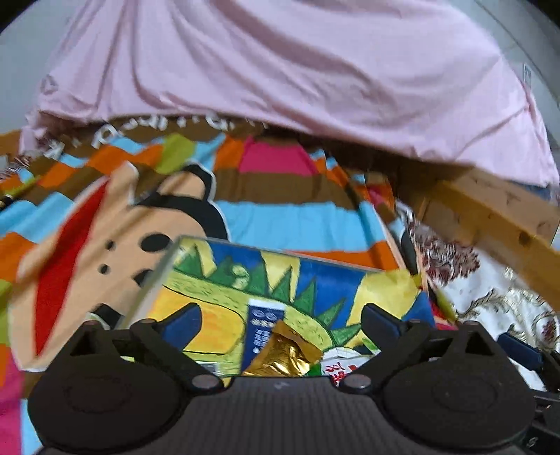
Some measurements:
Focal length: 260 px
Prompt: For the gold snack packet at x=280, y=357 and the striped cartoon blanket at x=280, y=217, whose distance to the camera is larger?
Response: The striped cartoon blanket.

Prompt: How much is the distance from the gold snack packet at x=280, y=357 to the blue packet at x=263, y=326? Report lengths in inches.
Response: ~2.0 inches.

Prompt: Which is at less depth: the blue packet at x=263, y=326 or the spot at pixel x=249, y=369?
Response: The spot at pixel x=249, y=369.

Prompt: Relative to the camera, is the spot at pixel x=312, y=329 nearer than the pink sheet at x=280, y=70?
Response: Yes.

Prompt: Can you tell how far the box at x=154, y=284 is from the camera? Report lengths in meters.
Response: ~0.286 meters.

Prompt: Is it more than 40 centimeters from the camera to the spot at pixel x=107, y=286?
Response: No.

